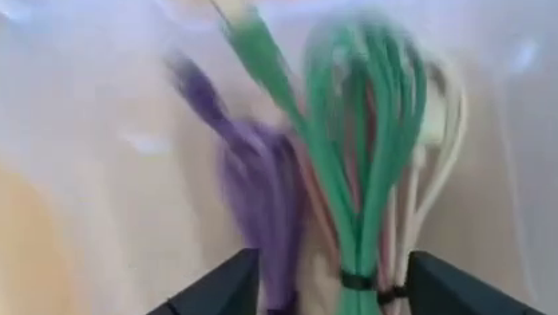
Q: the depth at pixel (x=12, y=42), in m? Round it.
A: 0.17 m
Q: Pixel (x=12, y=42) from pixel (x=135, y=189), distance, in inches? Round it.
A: 3 in
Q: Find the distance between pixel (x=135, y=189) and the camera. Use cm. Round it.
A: 16 cm
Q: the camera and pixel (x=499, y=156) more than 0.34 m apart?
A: no
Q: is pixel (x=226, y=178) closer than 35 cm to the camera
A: yes
